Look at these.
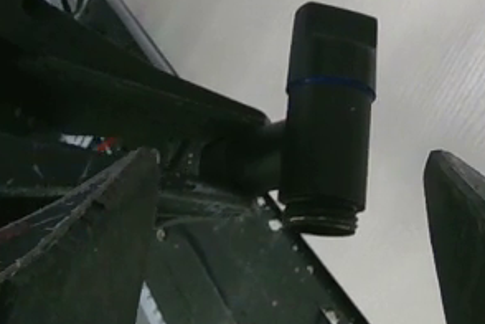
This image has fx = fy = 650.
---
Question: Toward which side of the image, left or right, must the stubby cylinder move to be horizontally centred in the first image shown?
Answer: left

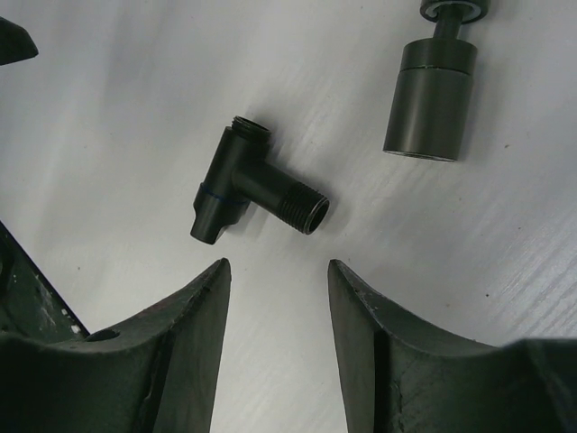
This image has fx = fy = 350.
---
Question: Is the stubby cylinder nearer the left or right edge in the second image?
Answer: right

